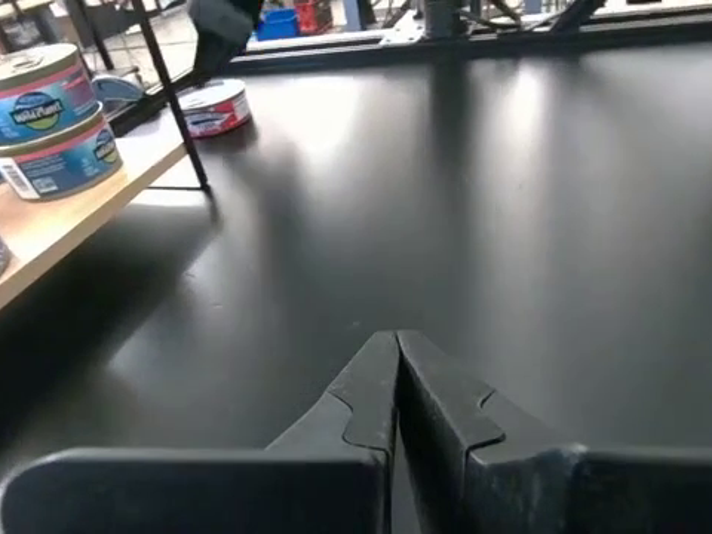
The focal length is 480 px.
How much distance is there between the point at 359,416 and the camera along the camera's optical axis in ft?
0.217

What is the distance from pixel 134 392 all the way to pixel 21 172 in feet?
0.637

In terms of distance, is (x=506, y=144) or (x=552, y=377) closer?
(x=552, y=377)

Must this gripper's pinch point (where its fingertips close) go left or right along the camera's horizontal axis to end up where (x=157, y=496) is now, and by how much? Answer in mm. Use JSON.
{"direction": "left", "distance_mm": 24}

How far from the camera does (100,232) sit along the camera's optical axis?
387 millimetres

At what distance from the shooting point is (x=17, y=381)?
26.3cm

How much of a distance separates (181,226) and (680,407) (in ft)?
1.091

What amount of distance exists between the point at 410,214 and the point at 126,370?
0.654 ft

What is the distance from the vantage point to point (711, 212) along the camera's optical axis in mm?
281

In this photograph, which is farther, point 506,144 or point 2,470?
point 506,144

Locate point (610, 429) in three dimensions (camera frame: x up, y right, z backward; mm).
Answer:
(-64, 100, -187)

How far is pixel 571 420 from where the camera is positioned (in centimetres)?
19.2

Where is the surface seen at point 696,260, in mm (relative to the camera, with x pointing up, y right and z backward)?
(4, 181, -253)

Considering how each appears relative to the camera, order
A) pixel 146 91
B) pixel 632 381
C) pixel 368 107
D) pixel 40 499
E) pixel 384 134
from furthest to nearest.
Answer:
pixel 146 91 > pixel 368 107 > pixel 384 134 > pixel 632 381 > pixel 40 499

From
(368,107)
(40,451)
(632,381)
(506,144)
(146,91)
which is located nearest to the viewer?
(632,381)

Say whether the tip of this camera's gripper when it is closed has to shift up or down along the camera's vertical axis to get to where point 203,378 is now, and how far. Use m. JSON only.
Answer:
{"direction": "down", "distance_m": 0.036}

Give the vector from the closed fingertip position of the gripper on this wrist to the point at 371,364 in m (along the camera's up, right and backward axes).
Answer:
(0.003, -0.007, 0.024)

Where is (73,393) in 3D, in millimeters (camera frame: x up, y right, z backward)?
(-67, -148, -250)

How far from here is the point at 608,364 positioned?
21.0 cm

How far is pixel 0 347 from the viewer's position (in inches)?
11.38

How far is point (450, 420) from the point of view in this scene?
0.067 metres

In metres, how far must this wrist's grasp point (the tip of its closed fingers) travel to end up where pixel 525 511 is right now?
0.064

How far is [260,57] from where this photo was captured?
0.701 m

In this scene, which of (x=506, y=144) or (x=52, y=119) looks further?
(x=506, y=144)

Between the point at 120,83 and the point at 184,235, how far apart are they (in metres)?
0.385

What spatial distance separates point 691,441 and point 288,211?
0.278 m

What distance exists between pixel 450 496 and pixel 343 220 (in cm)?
28.1
